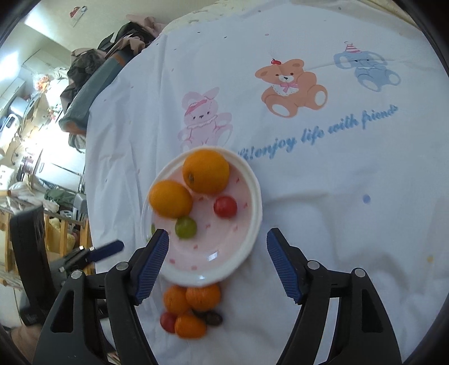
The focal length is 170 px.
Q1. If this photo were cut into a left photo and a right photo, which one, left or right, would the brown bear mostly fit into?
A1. Right.

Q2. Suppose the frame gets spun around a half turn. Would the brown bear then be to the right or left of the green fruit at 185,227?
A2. Left.

